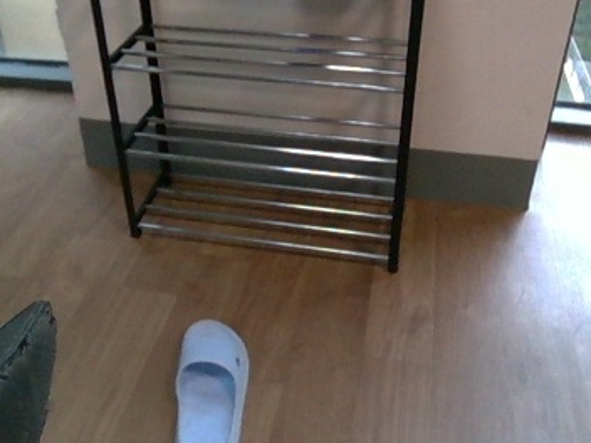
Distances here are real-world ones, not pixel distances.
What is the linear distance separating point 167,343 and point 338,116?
53.1 cm

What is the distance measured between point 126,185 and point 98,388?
425mm

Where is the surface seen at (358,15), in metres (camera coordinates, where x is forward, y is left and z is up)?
(1.122, -0.107, 0.351)

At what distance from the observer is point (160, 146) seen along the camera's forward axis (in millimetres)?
1346

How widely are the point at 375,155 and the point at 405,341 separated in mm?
415

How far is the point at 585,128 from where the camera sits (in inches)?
58.55

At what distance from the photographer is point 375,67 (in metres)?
1.17

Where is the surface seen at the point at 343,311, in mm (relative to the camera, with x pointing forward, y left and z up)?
(1049, -73, -137)

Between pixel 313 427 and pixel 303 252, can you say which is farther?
pixel 303 252

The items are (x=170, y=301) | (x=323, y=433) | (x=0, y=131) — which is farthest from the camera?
(x=0, y=131)

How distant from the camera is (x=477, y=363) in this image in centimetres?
96.7

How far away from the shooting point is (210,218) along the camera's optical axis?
48.91 inches

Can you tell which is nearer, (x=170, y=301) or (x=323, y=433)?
(x=323, y=433)

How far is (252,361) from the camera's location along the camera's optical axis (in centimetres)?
97.1

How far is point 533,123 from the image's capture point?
116.3 centimetres

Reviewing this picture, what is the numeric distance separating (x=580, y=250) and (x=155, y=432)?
2.502 feet

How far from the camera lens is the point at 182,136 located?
4.341 feet
